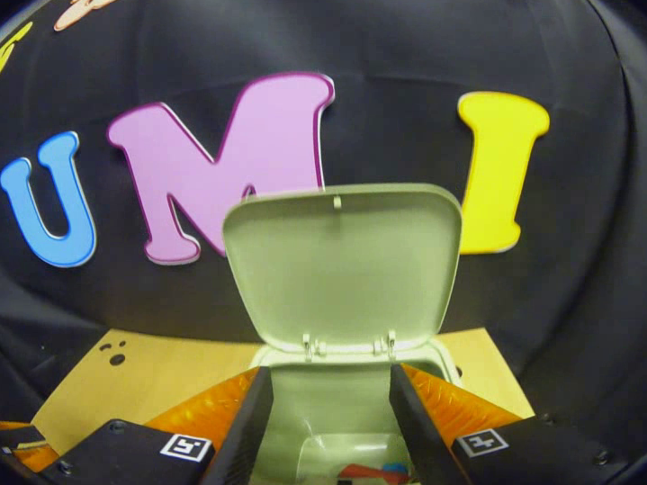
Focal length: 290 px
Measured across, the lid comes to 193 mm.
